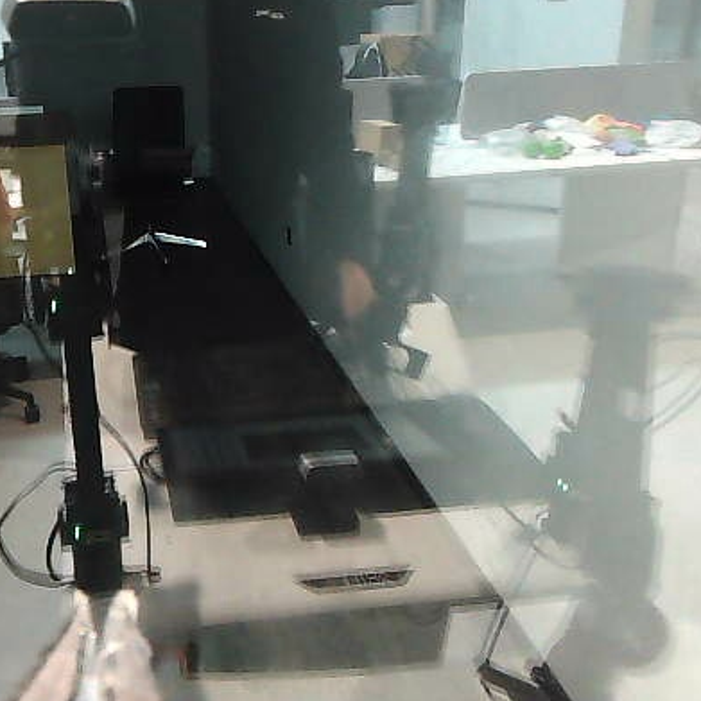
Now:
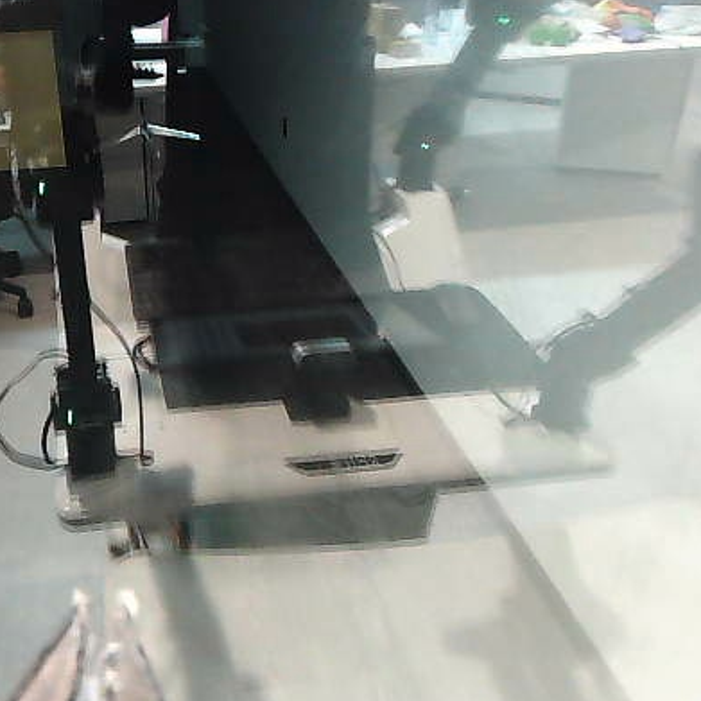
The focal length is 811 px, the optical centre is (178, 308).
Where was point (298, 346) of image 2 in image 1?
[305, 459]
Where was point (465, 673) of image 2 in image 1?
out of view
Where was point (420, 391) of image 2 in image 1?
[433, 504]
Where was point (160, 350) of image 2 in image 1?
[167, 462]
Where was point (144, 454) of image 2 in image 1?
[151, 570]
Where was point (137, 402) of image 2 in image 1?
[144, 516]
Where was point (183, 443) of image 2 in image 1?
[191, 559]
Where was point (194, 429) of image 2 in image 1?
[201, 544]
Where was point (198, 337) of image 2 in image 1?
[204, 449]
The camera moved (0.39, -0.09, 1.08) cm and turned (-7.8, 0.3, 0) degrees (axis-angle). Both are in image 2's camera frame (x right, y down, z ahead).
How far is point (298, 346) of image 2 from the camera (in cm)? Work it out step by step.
Match in image 1: (305, 459)
Lens distortion: small
Corrected for the turn = (305, 459) rotated by (7.8, -0.3, 0) degrees = (299, 347)
Parallax in x = 299 - 298 = 1 px, too small to triangulate
Estimated depth ≈ 106.5 cm
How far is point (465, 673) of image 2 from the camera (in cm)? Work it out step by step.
Match in image 1: out of view, so can't triangulate
Estimated depth ≈ 77.4 cm
